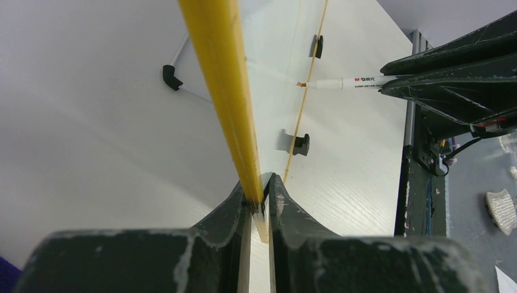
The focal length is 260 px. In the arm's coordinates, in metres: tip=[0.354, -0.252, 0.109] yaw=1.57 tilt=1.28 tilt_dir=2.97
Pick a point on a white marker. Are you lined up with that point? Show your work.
White marker: at (372, 82)
Where the gripper would land, going straight down: (200, 204)
Error right in the picture ≈ 0.093 m
Error up in the picture ≈ 0.086 m
Picture right, in the arm's axes = (cos(yaw), sin(yaw)) = (cos(1.57), sin(1.57)) = (0.001, 1.000)
Picture up, in the arm's axes = (-sin(yaw), cos(yaw)) = (-1.000, 0.001)
Move = error right * picture right + error up * picture up = 0.093 * (0.001, 1.000) + 0.086 * (-1.000, 0.001) = (-0.086, 0.093) m
New position = tip + move = (0.354, -0.252) + (-0.086, 0.093) = (0.268, -0.159) m
Distance to move = sqrt((-0.086)^2 + 0.093^2) = 0.127 m
Lined up (within 0.02 m)? 0.127 >= 0.02, so no
